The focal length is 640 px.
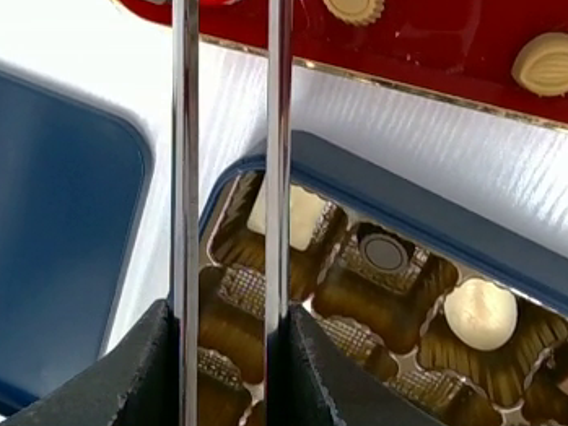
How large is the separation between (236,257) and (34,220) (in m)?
0.122

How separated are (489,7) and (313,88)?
0.236 feet

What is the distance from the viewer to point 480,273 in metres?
0.216

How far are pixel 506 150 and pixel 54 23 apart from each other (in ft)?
0.651

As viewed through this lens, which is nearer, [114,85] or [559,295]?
[559,295]

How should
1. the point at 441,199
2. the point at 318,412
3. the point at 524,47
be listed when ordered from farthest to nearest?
1. the point at 441,199
2. the point at 524,47
3. the point at 318,412

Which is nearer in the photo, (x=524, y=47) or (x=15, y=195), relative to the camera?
(x=524, y=47)

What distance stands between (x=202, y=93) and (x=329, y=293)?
10.1 cm

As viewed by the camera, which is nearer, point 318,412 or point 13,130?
point 318,412

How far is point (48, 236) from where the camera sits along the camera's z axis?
311mm

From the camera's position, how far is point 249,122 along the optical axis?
10.78 inches

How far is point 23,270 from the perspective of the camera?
32.1 centimetres

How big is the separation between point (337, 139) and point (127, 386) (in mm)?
193

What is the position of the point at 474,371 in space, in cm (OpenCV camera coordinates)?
(7.4, 6.2, 25.3)

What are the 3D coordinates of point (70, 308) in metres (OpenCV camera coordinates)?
(-0.111, 0.049, 0.322)

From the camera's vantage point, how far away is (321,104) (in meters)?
0.266

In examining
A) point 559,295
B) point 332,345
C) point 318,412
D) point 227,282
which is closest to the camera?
point 318,412

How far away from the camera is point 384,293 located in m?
0.273

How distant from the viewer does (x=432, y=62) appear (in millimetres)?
250

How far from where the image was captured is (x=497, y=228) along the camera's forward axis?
259 millimetres

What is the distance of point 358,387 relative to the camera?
0.093 m

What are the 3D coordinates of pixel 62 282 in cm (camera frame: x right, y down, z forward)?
(-11.3, 3.5, 31.8)

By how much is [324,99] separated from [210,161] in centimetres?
5.7
